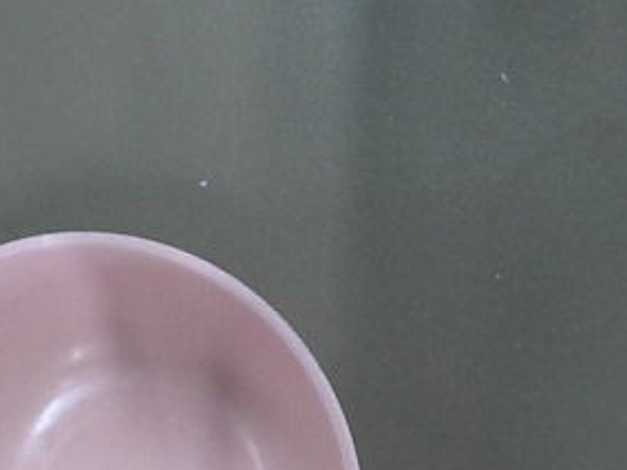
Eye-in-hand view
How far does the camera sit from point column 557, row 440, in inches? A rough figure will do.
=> 10 inches
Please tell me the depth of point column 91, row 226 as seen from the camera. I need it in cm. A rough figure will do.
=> 28 centimetres
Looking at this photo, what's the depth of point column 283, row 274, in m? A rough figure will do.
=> 0.27 metres
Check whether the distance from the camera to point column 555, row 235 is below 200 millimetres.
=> No
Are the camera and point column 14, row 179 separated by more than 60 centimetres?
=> No
